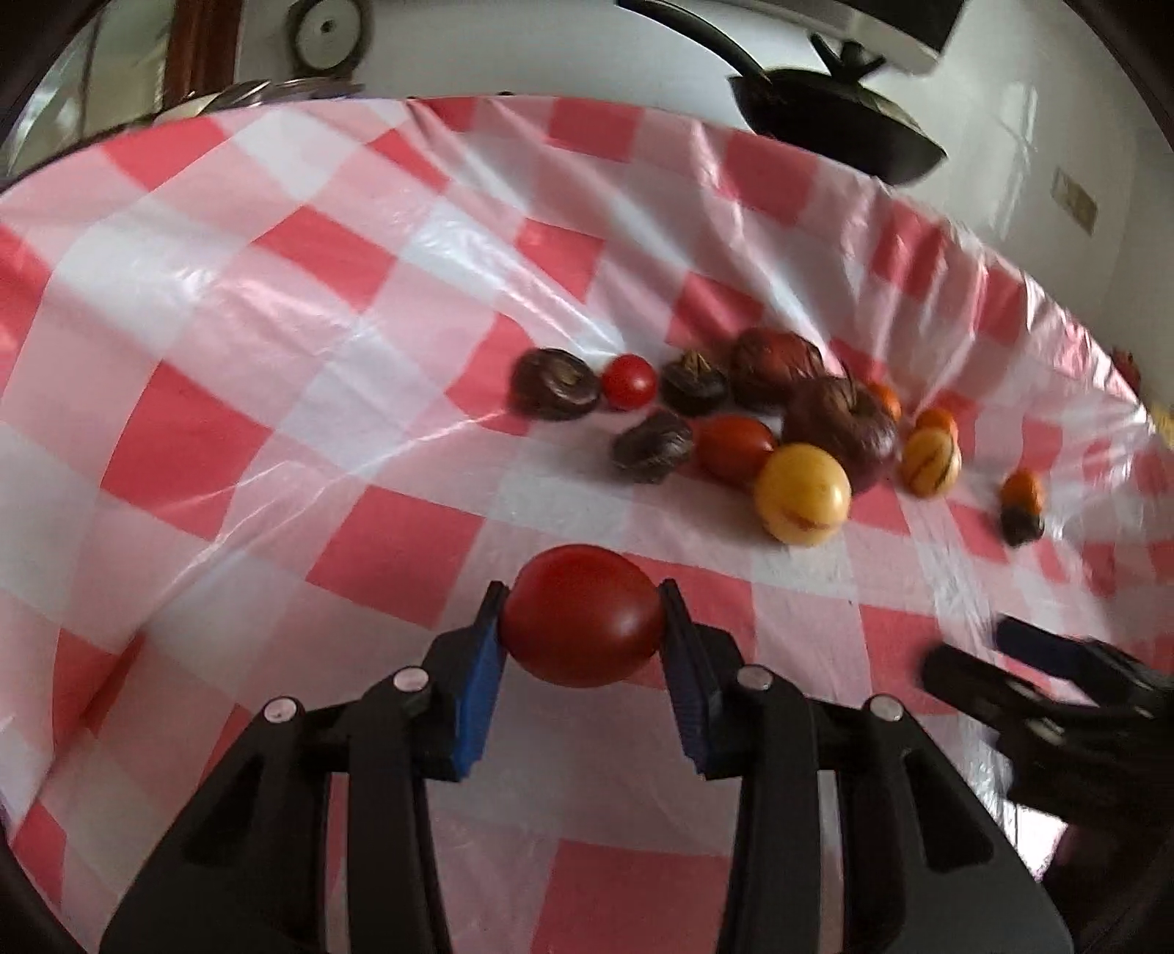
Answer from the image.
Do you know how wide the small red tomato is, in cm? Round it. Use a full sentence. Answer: The small red tomato measures 3 centimetres across.
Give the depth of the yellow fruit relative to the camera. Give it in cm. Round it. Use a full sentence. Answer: The depth of the yellow fruit is 17 centimetres.
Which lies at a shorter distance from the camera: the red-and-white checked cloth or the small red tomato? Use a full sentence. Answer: Looking at the red-and-white checked cloth and the small red tomato, the camera sits closer to the red-and-white checked cloth.
